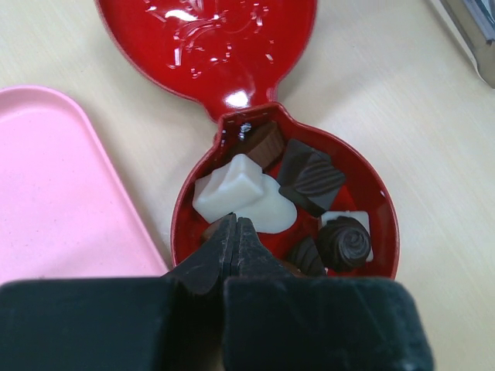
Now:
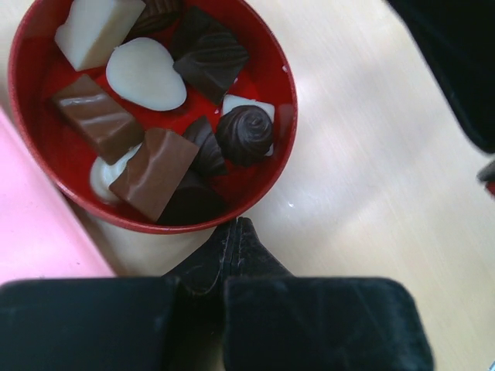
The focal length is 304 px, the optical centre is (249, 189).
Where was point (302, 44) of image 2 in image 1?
[356, 113]
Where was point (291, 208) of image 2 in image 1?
hidden
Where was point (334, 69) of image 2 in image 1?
[390, 133]
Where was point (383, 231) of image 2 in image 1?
[453, 296]
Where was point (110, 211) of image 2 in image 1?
hidden
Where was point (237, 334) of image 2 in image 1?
on the gripper
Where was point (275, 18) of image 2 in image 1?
[329, 92]
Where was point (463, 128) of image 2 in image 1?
moved
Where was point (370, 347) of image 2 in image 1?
on the gripper
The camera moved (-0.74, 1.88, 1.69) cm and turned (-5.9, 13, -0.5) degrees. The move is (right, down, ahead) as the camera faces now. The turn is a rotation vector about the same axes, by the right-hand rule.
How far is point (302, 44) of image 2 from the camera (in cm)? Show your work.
In image 1: (356, 113)
Lens distortion: small
Corrected for the turn = (356, 113) rotated by (5.9, -13, 0.5) degrees = (286, 84)
Disparity in y = 84 − 44 = 40 px
Pixels from centre = 84 − 189 = -105 px
Depth = (focal length × move down − pixels from centre × move ahead) / disparity = (304 × 1.88 − (-105) × 1.69) / 40 = (571.52 − (-177.45)) / 40 = 748.97 / 40 = 18.7 cm
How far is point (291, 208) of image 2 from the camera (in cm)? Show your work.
In image 1: hidden, so can't triangulate
Estimated depth ≈ 17.2 cm
